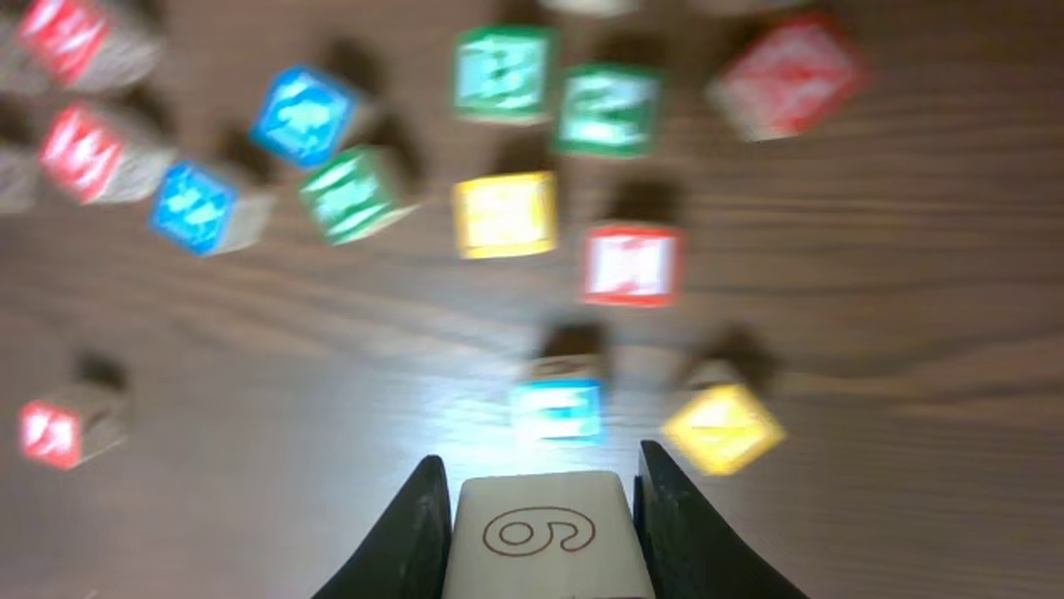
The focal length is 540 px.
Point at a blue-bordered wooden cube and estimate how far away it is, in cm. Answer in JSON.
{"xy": [211, 208], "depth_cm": 22.7}
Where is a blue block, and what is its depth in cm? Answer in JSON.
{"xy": [311, 105], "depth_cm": 21.1}
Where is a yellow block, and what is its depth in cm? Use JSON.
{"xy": [722, 430], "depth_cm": 21.6}
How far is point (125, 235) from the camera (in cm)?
27.2
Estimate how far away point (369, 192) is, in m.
0.22
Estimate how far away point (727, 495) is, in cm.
25.5
